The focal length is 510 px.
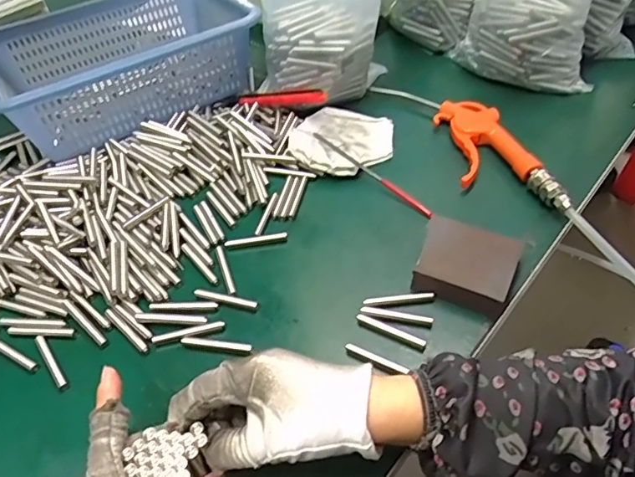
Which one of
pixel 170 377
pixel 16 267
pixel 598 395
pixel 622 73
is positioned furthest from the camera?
pixel 622 73

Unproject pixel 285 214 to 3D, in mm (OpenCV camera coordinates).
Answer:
(-32, -24, 502)

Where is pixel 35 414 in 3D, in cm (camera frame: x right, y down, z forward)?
(-21.3, 13.3, 38.5)

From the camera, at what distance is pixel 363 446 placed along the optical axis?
0.916 feet

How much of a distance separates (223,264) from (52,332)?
0.152 m

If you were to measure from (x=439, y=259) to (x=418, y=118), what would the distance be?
0.249 m

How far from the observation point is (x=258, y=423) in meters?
0.289

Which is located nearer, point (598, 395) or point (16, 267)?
point (598, 395)

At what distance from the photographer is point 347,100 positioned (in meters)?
0.643

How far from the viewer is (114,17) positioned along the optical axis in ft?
2.323

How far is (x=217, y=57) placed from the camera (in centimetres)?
60.1

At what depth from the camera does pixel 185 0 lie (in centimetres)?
71.3

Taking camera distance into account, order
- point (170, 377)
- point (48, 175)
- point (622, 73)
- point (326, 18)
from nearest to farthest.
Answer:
point (170, 377)
point (48, 175)
point (326, 18)
point (622, 73)

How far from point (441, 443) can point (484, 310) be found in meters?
0.152

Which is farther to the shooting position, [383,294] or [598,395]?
[383,294]

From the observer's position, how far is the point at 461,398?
27.9 centimetres

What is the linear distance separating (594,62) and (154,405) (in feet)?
2.135

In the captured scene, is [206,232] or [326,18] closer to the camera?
[206,232]

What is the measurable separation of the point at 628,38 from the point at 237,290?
0.620m

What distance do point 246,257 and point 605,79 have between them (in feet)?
1.676

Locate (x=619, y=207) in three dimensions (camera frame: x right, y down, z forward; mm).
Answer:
(922, -95, 1533)

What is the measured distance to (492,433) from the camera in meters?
0.288

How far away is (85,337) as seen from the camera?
1.402 ft
